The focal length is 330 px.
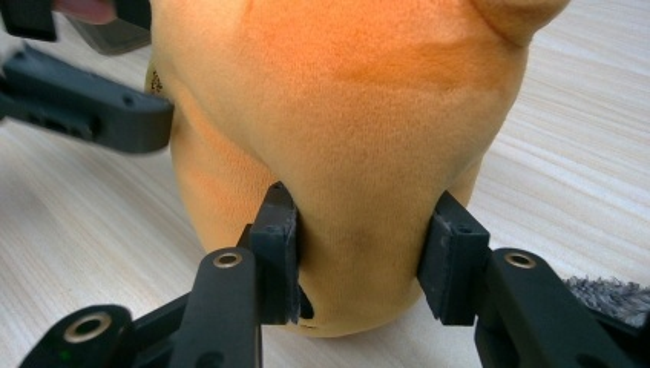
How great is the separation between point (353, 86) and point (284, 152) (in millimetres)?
21

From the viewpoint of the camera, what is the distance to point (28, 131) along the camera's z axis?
0.237 metres

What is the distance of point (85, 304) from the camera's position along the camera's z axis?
15.9 centimetres

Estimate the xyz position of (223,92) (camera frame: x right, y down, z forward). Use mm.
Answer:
(-28, -25, 91)

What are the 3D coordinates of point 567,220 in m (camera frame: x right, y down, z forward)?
(0.122, 0.018, 0.166)

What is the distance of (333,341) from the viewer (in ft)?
0.468

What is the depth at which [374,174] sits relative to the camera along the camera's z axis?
71mm

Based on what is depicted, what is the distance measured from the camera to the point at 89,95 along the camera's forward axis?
0.294 feet

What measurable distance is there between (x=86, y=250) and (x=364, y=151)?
17.8 centimetres

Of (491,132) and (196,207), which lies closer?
(491,132)

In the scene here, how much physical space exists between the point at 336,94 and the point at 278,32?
0.023 m

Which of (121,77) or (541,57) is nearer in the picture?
(541,57)

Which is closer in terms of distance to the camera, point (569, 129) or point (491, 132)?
point (491, 132)

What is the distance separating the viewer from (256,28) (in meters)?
0.080

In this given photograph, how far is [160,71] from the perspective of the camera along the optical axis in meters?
0.095

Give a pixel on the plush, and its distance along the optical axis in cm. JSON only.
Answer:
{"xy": [345, 115], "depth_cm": 6.6}

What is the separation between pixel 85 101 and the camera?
0.091 meters

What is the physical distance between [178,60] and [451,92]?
0.257ft
